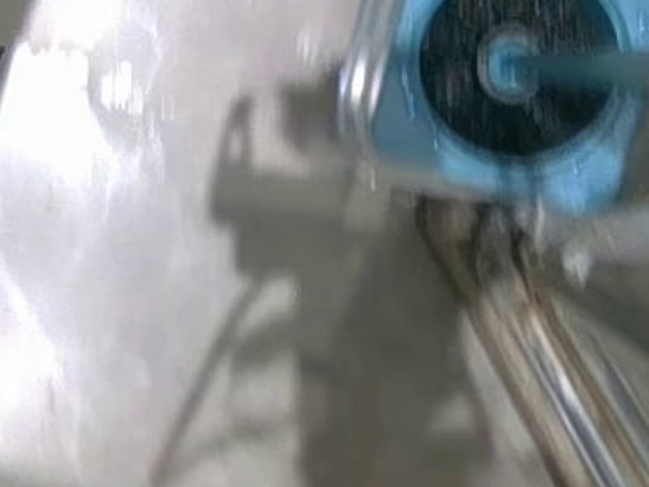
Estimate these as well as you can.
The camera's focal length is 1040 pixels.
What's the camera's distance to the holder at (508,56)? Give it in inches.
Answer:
It's about 15.2 in away.
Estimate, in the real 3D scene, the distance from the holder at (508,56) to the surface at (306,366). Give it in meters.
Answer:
They're about 0.254 m apart.
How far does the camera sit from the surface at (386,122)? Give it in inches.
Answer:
The depth is 15.4 in.
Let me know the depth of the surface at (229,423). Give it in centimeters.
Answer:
Close to 58.4 cm.
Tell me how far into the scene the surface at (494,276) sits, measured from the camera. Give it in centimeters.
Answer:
That's 53.7 cm.
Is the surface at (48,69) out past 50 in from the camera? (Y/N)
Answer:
N.
